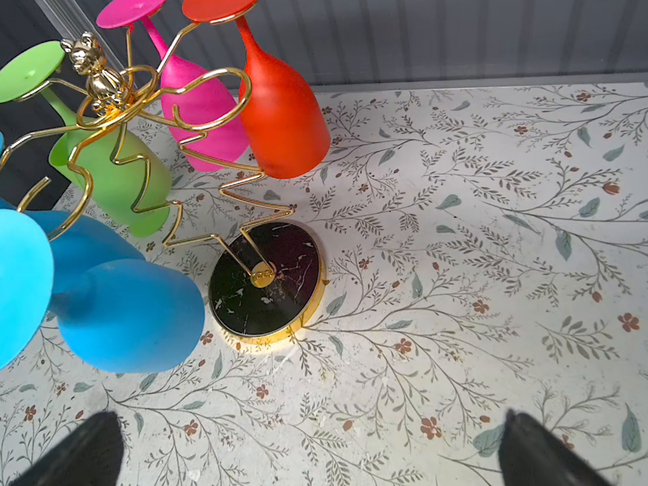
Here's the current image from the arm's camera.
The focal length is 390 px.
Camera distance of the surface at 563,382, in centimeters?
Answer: Depth: 37.3 cm.
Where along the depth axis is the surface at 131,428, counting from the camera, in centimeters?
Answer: Roughly 46.7 cm from the viewpoint.
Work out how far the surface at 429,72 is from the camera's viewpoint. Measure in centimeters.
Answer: Somewhere near 64.1 cm.
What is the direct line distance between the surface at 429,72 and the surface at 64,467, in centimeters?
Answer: That's roughly 68.2 cm.
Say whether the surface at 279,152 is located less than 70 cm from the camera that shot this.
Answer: Yes
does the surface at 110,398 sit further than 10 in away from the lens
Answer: Yes
